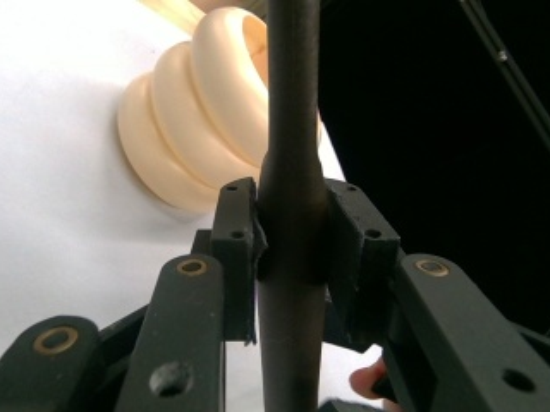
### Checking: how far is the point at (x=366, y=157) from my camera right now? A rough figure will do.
From where the picture was taken, the point at (x=366, y=157) is about 1306 mm away.

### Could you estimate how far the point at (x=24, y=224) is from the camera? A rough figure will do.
The camera is separated from the point at (x=24, y=224) by 160 mm.

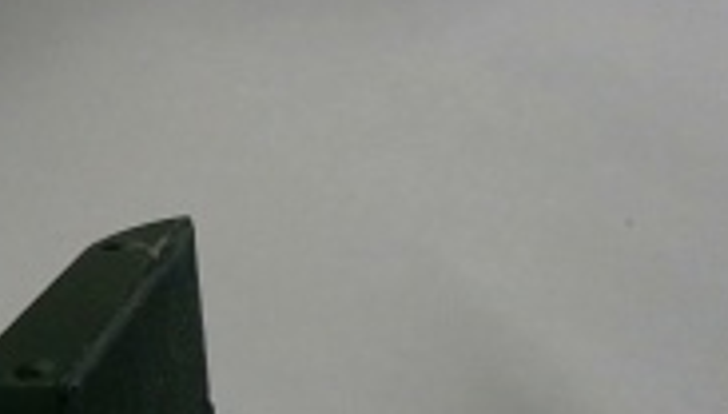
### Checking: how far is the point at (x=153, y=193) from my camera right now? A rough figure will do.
From where the picture was taken, the point at (x=153, y=193) is about 211 mm away.

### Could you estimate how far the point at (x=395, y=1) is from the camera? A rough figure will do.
The camera is separated from the point at (x=395, y=1) by 237 mm.

